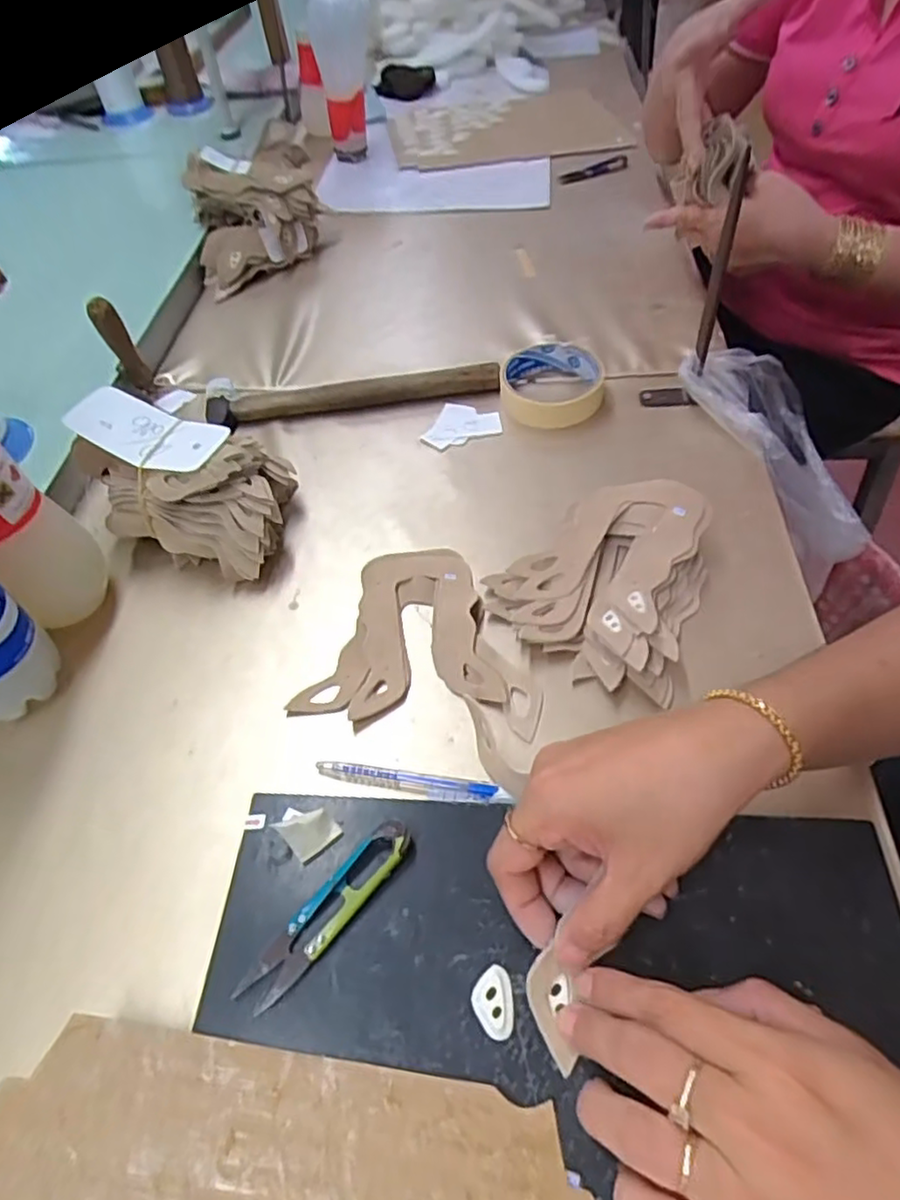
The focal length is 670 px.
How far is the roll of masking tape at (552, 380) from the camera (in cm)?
57.0
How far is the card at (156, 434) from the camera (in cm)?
45.5
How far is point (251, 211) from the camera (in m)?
0.685
